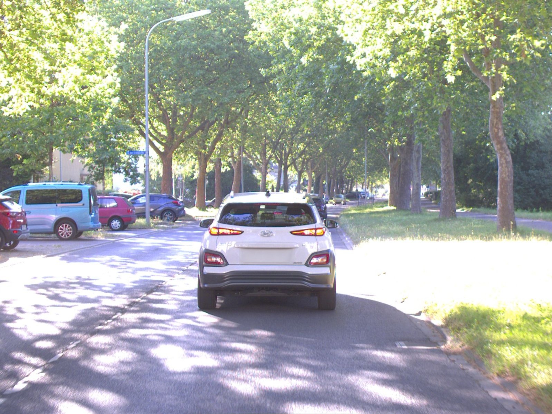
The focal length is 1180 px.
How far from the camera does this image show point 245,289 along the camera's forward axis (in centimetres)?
1446

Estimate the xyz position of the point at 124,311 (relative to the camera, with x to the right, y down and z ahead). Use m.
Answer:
(-2.01, 1.37, 15.70)

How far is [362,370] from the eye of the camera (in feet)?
34.0

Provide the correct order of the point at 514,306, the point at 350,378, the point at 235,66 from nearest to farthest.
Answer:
1. the point at 350,378
2. the point at 514,306
3. the point at 235,66

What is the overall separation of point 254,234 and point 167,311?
1.90 meters

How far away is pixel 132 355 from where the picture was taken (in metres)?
11.3

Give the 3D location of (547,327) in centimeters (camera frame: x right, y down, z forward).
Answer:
(272, 119, 1180)

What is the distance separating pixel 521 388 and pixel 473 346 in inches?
91.5

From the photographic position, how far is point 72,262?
26862 mm

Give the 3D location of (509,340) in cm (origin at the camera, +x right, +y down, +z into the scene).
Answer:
(219, 124, 1107)

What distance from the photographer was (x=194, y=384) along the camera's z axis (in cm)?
950

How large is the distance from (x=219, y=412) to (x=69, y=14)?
71.0 ft

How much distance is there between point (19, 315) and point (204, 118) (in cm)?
6025

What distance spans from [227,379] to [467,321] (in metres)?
4.07

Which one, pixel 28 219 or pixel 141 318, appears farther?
pixel 28 219

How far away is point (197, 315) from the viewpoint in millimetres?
14968

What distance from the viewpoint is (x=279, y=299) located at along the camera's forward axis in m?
15.4

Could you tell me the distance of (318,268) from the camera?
14.6 meters

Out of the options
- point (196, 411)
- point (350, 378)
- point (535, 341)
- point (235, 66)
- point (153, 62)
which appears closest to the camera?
point (196, 411)

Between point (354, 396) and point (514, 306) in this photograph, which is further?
point (514, 306)

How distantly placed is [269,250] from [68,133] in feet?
84.3

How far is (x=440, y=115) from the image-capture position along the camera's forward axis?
4330 cm

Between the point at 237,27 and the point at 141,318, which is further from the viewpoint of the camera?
the point at 237,27
